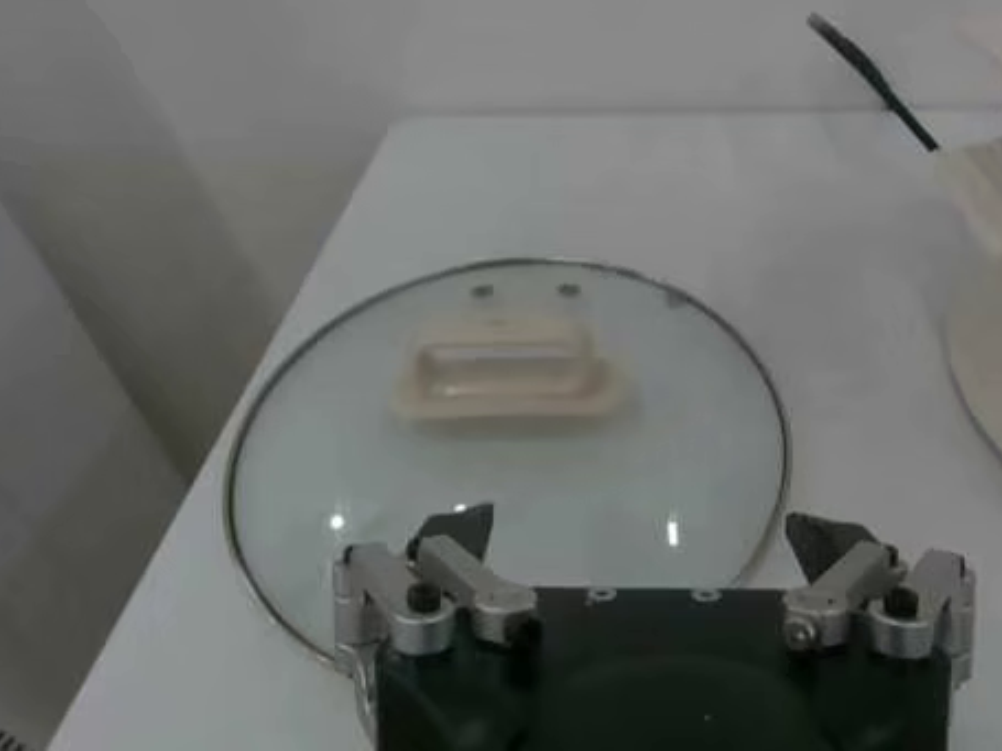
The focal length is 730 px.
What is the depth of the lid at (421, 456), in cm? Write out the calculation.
Real size ≈ 28.0 cm
Edges: (224, 492), (775, 393)
Size in the image = √((775 − 224)² + (492 − 393)²) = 560 px
Distance = focal length × real size / size in the image = 730 × 28.0 / 560 = 36.5 cm
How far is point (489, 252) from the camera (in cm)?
48.8
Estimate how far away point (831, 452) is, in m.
0.362
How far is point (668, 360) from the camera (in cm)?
40.5
